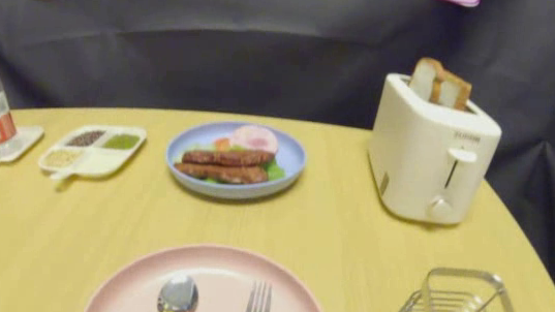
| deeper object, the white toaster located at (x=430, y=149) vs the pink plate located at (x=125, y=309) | the white toaster |
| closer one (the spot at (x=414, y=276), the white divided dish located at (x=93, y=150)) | the spot at (x=414, y=276) |
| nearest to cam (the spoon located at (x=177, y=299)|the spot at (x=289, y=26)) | the spoon located at (x=177, y=299) |
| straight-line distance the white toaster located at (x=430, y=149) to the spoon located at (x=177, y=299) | 32.0 cm |
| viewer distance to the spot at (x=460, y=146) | 34.3 cm |
